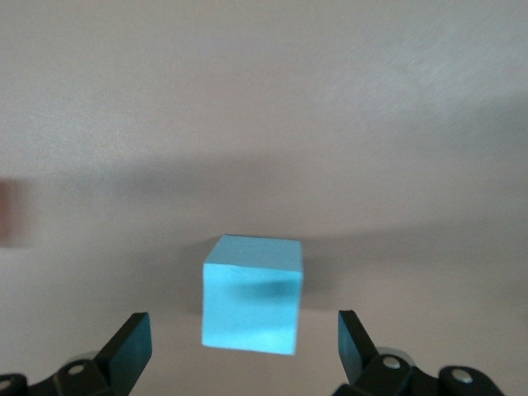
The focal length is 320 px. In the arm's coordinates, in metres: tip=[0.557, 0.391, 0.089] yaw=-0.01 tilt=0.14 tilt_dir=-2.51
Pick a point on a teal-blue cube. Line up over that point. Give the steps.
Teal-blue cube: pixel (252, 274)
Spot straight below the gripper: (254, 283)
Gap right in the picture ≈ -0.002 m
Gap up in the picture ≈ 0.006 m
Picture right, in the arm's axes = (cos(yaw), sin(yaw)) = (cos(-0.01), sin(-0.01)) = (1.000, -0.010)
Picture up, in the arm's axes = (-sin(yaw), cos(yaw)) = (0.010, 1.000)
Move = gap right × picture right + gap up × picture up = -0.002 × (1.000, -0.010) + 0.006 × (0.010, 1.000) = (-0.002, 0.006) m
New position = tip + move = (0.557, 0.391) + (-0.002, 0.006) = (0.555, 0.397) m
Distance to move = √((-0.002)² + 0.006²) = 0.006 m
Already lined up (within 0.02 m)? 0.006 < 0.02, so yes
